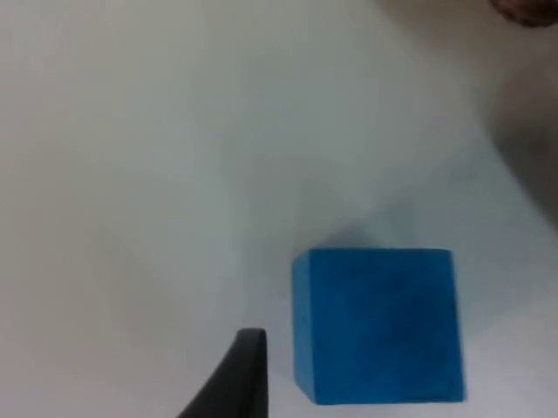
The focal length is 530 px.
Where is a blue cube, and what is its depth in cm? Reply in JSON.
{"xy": [377, 328], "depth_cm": 17.2}
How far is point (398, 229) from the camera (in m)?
0.23
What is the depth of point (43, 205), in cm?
22.0
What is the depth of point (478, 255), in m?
0.23
